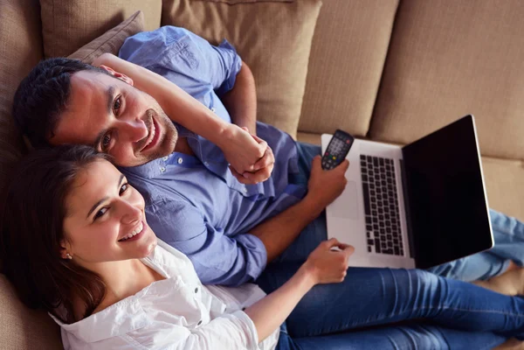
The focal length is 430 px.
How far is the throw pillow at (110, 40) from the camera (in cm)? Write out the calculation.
Edge pixels: (69, 58), (142, 11)
Actual size ≈ 23.7 cm
Size in the image = √((142 − 69)² + (58 − 11)²) = 87 px
Depth = focal length × actual size / size in the image = 430 × 23.7 / 87 = 117.1 cm
